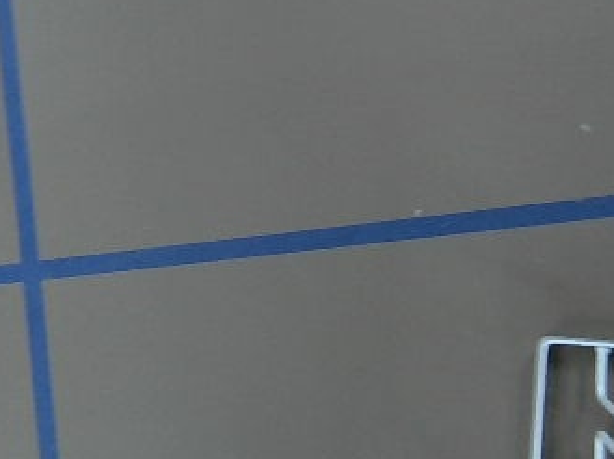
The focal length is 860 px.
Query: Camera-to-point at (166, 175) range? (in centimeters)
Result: 41.6
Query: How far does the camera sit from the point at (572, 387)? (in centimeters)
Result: 39.1
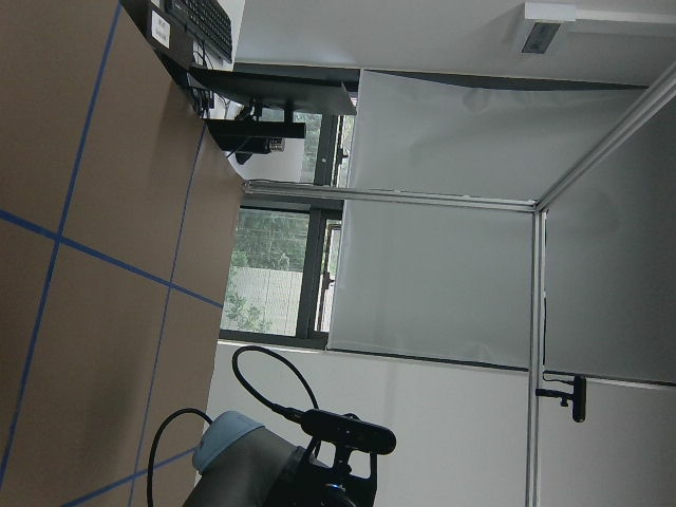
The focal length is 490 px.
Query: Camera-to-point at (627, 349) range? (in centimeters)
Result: 262.2
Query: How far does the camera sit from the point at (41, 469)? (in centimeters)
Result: 70.1
